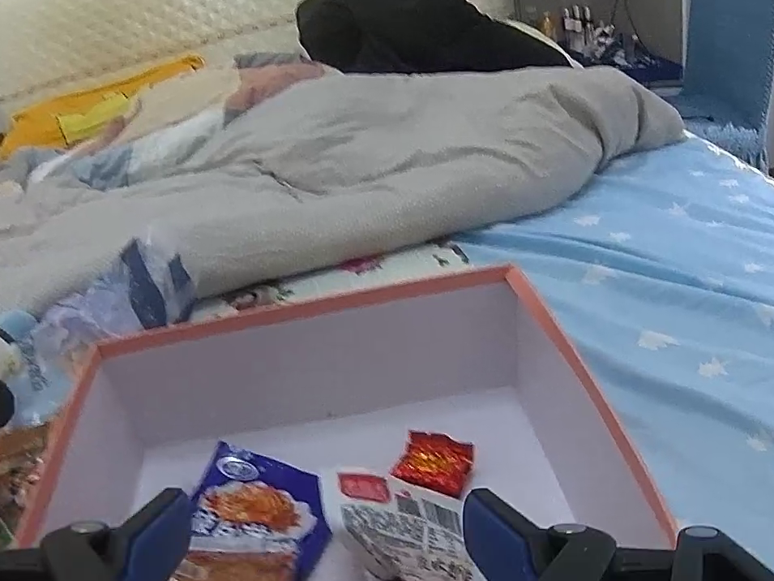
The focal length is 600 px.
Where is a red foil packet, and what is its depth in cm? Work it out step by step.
Location: (437, 463)
Opposite edges: (405, 451), (470, 474)
Span in the image = √((470 − 405)² + (474 − 451)²) = 69 px
Actual span ≈ 5.1 cm
Distance = focal length × actual span / span in the image = 600 × 5.1 / 69 = 44.3 cm
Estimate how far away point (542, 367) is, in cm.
40.0
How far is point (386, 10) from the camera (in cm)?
105.0
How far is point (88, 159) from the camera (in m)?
1.038
